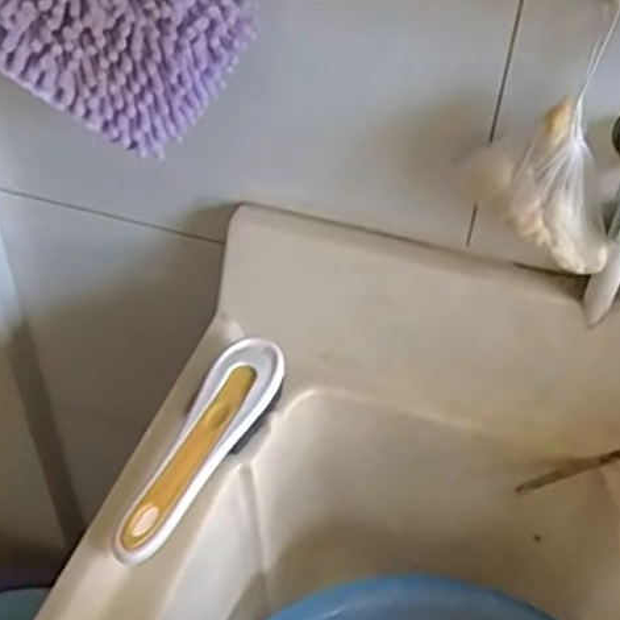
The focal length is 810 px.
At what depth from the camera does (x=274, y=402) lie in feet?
1.965

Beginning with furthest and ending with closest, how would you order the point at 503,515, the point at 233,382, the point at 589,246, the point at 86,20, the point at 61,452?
the point at 61,452 > the point at 503,515 > the point at 233,382 > the point at 589,246 > the point at 86,20

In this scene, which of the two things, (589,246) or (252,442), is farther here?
(252,442)

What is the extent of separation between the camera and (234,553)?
606 mm

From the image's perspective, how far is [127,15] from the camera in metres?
0.474

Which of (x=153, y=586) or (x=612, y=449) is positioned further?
(x=612, y=449)

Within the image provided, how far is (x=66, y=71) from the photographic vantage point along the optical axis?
0.491 meters

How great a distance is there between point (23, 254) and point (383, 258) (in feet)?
1.236

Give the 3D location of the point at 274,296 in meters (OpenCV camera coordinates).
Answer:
(-0.028, -0.011, 0.654)

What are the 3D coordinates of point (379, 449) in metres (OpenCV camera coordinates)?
(0.058, 0.115, 0.660)

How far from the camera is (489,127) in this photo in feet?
1.791

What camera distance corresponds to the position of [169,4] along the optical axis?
475 millimetres

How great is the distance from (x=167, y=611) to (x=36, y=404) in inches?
19.59

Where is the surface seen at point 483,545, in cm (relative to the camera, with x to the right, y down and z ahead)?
(14.7, 20.0, 67.6)

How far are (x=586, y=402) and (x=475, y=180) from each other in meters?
0.191

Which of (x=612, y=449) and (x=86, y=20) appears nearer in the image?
(x=86, y=20)

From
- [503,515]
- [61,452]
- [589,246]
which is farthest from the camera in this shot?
[61,452]

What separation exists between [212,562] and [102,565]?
0.094 m

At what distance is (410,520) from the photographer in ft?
2.255

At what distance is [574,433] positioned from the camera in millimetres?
597

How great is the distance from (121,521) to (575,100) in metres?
0.379

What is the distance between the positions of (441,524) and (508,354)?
0.170 meters

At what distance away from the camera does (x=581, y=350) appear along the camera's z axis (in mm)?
592
